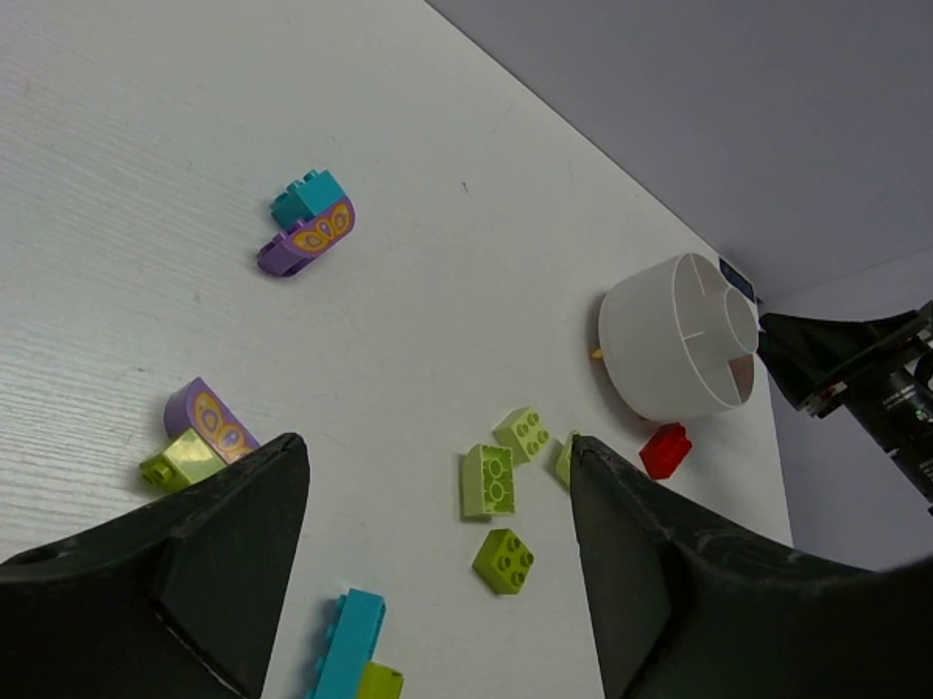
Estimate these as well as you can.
Someone named the side of the lime brick at (503, 561) that the purple brick at (195, 408) is on and got it wrong. Which side did they name, right or left?
=> Right
Scanning the photo from left to right, which object comes up first: the purple brick at (195, 408) or the lime brick at (503, 561)?
=> The purple brick
In a y-up frame laid over the photo, is the y component of the offset vector from the purple brick at (195, 408) toward the lime brick at (503, 561) negative or positive?
=> Negative
